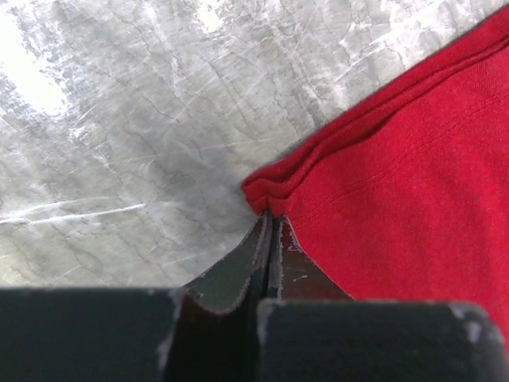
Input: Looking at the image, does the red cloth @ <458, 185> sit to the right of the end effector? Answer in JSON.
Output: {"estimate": true}
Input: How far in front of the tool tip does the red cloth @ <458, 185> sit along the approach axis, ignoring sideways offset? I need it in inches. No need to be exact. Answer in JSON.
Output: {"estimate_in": 1}
